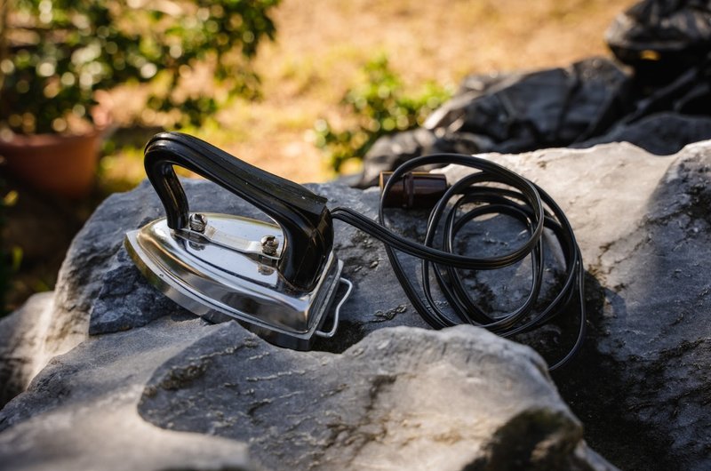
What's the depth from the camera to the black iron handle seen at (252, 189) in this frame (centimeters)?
Roughly 78 centimeters from the viewpoint.
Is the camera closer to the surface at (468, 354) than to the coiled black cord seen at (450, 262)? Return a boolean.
True
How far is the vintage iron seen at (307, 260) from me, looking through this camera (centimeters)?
Maybe 80 centimeters.
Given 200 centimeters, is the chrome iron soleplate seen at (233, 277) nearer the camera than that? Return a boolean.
True
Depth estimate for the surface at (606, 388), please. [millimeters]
Depth: 840 millimeters.
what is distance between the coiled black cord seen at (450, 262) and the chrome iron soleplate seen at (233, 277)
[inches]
Looks like 7 inches.
